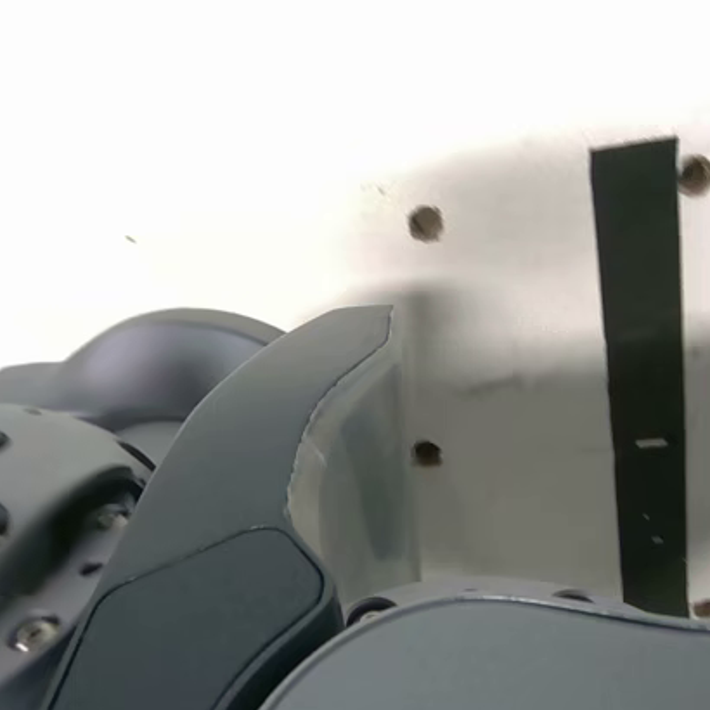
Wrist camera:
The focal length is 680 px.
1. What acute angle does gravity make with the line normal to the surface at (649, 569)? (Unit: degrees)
1
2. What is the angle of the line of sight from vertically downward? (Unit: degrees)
25
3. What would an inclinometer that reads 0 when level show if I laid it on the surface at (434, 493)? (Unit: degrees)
0
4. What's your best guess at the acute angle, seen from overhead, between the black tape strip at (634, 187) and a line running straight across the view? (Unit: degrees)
77
